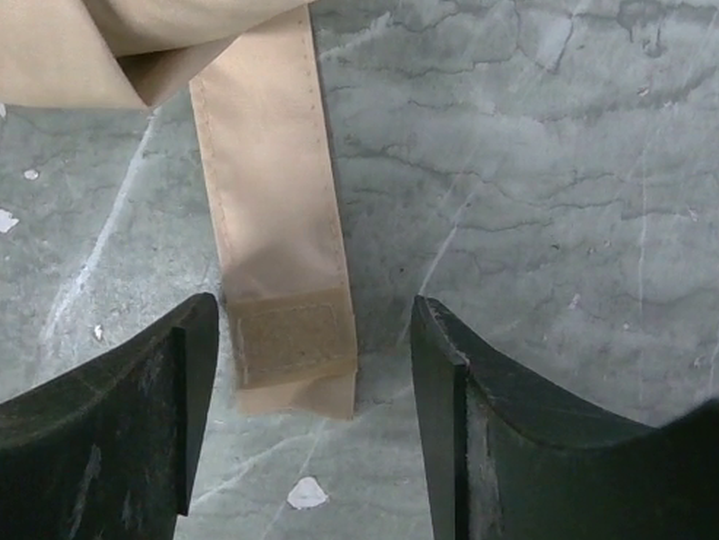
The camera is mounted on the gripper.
Please determine how far apart the surface at (x=562, y=273) and the surface at (x=570, y=352) are.
2.0 cm

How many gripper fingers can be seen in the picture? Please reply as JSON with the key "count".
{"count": 2}

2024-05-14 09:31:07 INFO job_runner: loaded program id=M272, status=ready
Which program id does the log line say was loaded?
M272

distance camera the surface at (x=219, y=137)
14.6 cm

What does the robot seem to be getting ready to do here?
Grasp the end of a fabric strap

Which has the larger depth value, the surface at (x=581, y=425) or the tan strap at (x=277, y=218)?
The tan strap at (x=277, y=218)

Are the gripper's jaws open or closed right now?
Open

